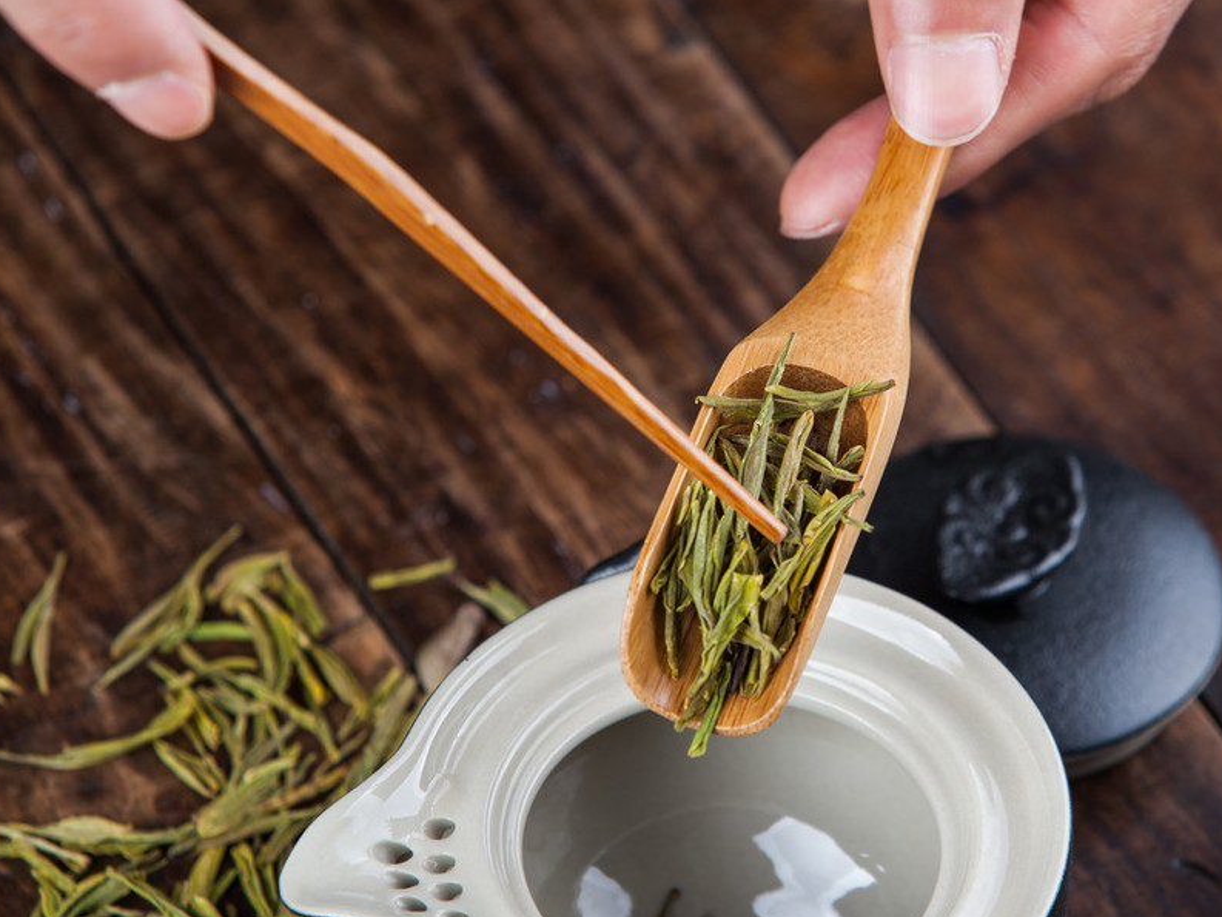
Q: Please estimate how far the pile of loose tea leaves @ x=740, y=561 lies from the black ceramic lid @ x=1059, y=581.
A: ~0.062 m
Q: Please determine whether the surface at x=837, y=757 is closer to the camera than the surface at x=79, y=537.
A: yes
Q: Let me know the depth of the pile of loose tea leaves @ x=740, y=561.
A: I'd say 0.328 m.
Q: Any idea how far the surface at x=837, y=757 is from the surface at x=1219, y=726?
A: My estimate is 0.081 m.
Q: Tell me if the black ceramic lid @ x=1059, y=581 is beyond 0.2 m from the camera.
A: yes
Q: How far off is the surface at x=1219, y=726 from whoever took this picture?
A: Around 0.390 m.
Q: Please determine how far apart the surface at x=79, y=537 and the surface at x=815, y=831 are.
A: The distance is about 0.131 m.
